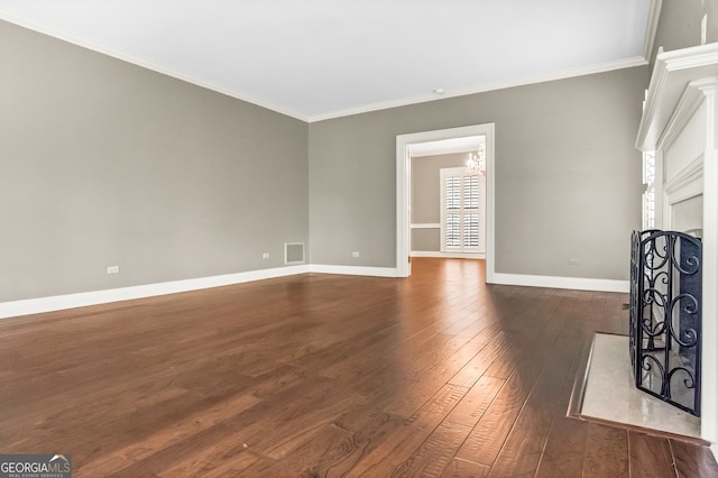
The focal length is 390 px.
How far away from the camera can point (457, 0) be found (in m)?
3.53

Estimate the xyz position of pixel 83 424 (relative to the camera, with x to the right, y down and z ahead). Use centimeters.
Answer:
(-111, 75, 158)

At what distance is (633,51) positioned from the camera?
452cm

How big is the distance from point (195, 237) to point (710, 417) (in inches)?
207

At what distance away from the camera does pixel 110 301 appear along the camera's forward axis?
439 cm

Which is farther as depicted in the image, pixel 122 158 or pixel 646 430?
pixel 122 158

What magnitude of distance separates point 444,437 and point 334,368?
2.89 feet

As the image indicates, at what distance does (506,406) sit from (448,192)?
927cm

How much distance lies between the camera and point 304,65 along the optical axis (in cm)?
496

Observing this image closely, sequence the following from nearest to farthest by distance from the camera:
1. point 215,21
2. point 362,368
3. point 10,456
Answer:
point 10,456 < point 362,368 < point 215,21

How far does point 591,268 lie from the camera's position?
5008 mm

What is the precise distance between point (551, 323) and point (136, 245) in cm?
448

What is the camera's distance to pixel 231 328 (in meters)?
3.19

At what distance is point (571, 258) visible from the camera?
5.13 metres

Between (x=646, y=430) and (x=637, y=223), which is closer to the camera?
(x=646, y=430)

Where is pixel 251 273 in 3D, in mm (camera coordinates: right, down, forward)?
(-1674, 535, 6145)

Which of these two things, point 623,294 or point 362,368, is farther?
point 623,294

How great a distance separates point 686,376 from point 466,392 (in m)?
1.18

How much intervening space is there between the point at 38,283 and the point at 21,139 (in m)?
1.38

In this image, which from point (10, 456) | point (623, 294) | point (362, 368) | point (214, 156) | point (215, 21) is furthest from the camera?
point (214, 156)

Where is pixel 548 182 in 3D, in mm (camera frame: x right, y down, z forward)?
(2535, -760, 5273)

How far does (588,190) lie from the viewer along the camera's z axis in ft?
16.5

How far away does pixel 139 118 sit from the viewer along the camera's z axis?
468 cm
